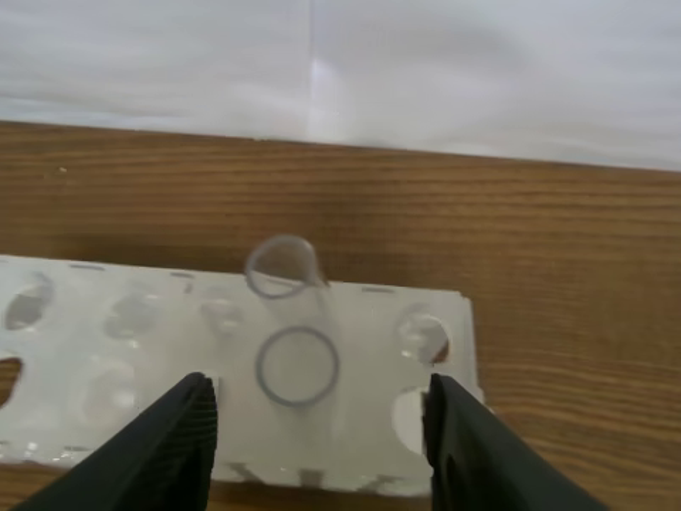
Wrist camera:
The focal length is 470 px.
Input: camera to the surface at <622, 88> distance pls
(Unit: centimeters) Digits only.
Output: 25.0
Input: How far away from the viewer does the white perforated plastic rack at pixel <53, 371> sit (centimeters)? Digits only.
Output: 12.7
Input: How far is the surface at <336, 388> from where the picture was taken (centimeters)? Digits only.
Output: 13.0
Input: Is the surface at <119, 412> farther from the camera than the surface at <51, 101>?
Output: No.
